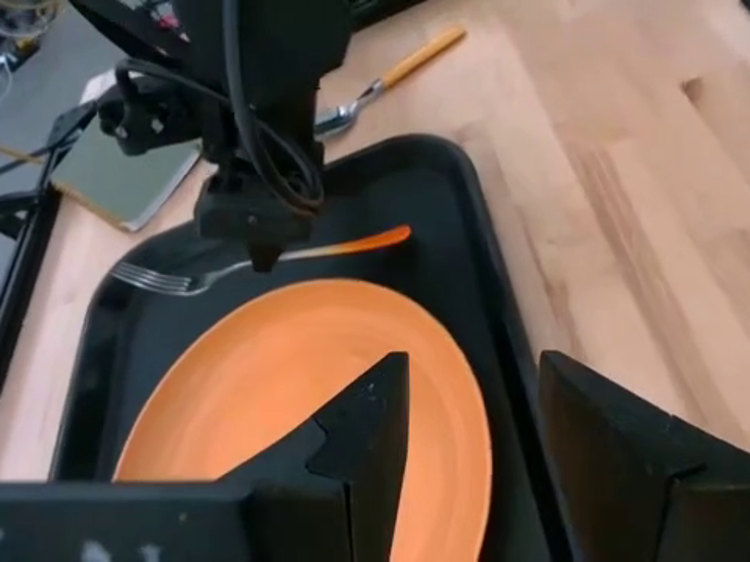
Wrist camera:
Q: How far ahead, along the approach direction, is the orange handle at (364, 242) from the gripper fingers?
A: 27.3cm
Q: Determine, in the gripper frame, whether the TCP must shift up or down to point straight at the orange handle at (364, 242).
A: down
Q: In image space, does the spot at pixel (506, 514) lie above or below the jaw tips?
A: below
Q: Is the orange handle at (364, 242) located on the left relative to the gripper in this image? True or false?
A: true
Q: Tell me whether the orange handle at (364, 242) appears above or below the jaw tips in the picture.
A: above
